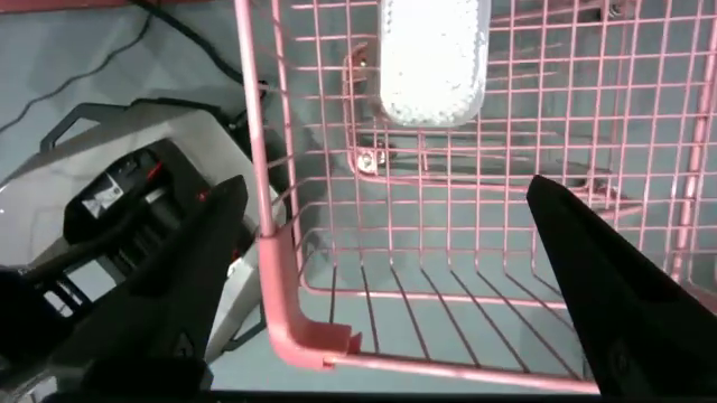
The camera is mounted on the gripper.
Input: quick check: the surface at 164,123 or the surface at 91,92 closer to cam?
Output: surface at 164,123
Input: How far are the surface at 91,92 and the surface at 16,217 from each other in mm? Just the number.
Output: 375
Input: distance camera the surface at 77,134
Answer in mm. Just the number.
Output: 720
Input: In this image, is the surface at 129,132 over 2000 mm away from the camera?
Output: no
Input: Camera-to-surface at 140,171 range in mm? Just the number.
Output: 743
Input: Check if the surface at 16,217 is closer to camera than the surface at 94,34.
Output: yes
